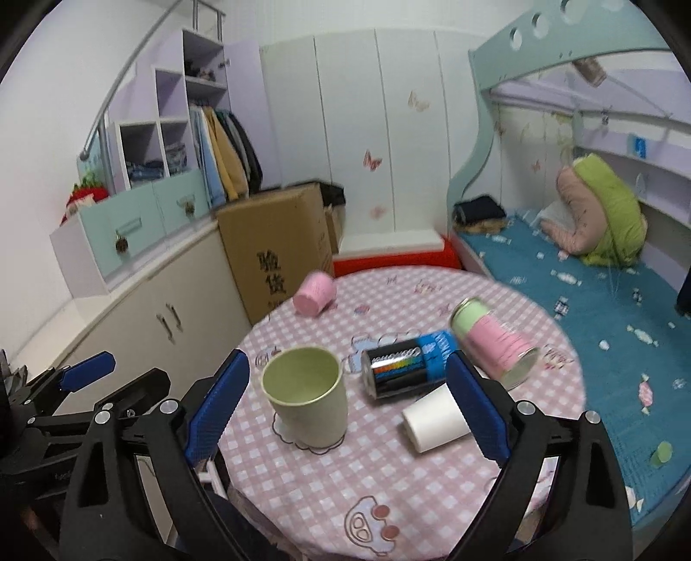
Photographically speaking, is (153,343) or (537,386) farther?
(153,343)

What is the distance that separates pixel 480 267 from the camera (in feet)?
3.96

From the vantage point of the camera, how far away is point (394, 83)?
133.3 cm

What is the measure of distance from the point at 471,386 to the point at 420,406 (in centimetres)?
18.2

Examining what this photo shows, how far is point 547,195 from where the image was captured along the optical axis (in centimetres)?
152.5

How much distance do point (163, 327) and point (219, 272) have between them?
1.448 feet

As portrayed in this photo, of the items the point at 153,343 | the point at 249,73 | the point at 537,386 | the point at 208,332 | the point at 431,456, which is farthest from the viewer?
the point at 249,73

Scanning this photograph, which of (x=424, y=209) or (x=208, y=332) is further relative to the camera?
(x=424, y=209)

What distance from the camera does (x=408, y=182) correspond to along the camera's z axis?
1655mm

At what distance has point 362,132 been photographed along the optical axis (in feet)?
4.98

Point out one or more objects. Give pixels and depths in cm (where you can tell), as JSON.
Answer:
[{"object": "white paper cup", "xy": [434, 419], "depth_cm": 22.1}, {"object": "bed", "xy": [605, 328]}, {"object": "battery-shaped can", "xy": [408, 367], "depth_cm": 28.5}]

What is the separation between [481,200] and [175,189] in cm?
169.5

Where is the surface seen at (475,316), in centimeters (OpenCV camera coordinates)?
(17.9, 4.9, 33.1)

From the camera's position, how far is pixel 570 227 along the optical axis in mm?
1087

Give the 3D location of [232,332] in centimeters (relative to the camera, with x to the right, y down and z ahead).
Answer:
(-55.7, 25.5, 122.1)

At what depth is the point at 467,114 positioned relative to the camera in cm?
137.5

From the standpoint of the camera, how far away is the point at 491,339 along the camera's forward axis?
0.29 metres

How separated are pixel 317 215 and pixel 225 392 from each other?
47.60 inches
